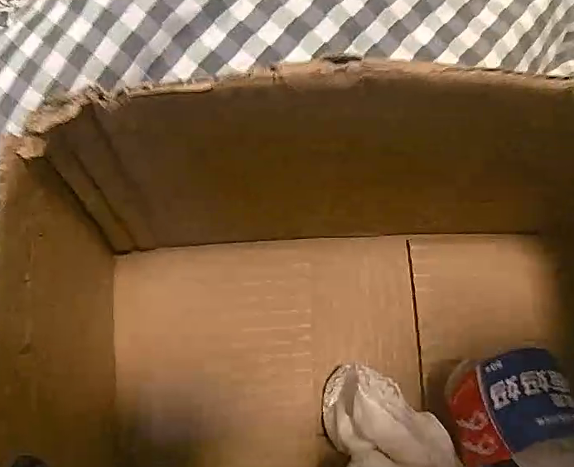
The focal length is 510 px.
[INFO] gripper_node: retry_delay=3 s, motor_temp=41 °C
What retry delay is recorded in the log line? The recorded retry delay is 3 s.
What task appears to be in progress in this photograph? Possibly placing items into or retrieving them from a box.
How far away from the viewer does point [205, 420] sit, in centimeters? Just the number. 24.3
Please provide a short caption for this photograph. Open cardboard box on a checked cloth
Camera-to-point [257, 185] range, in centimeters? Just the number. 20.1
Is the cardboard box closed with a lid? No, it is open.
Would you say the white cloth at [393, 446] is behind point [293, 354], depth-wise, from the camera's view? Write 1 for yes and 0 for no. 0
